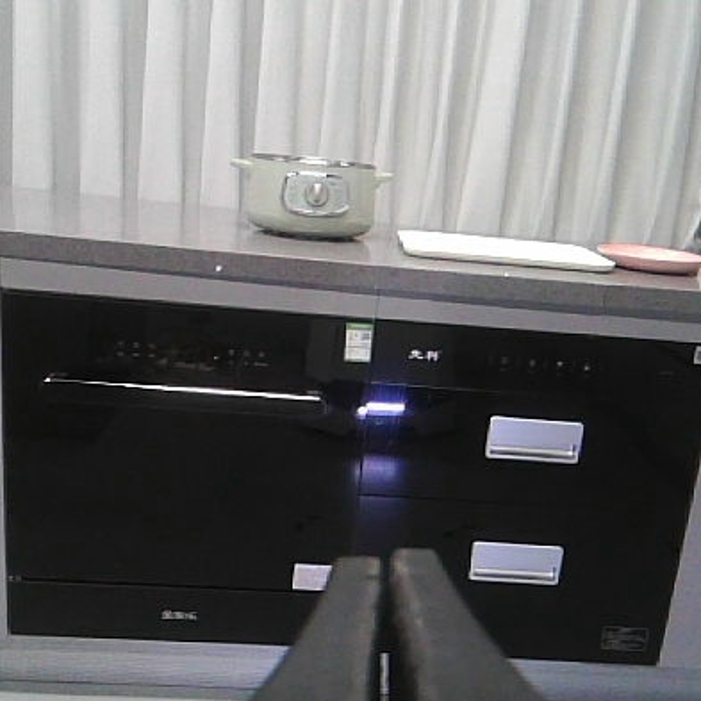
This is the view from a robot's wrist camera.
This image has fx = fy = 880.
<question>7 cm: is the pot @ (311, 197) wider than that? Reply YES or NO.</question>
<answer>YES</answer>
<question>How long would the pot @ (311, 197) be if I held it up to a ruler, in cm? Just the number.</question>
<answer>23</answer>
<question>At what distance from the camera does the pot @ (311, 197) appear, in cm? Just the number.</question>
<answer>154</answer>
